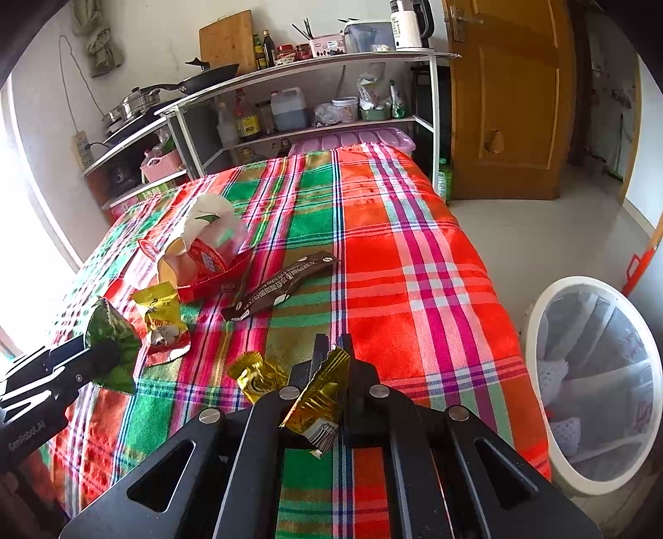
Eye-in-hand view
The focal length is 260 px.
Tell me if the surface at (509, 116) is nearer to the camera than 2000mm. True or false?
true
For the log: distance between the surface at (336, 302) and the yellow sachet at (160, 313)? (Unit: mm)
130mm
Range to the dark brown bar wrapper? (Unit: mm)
179mm
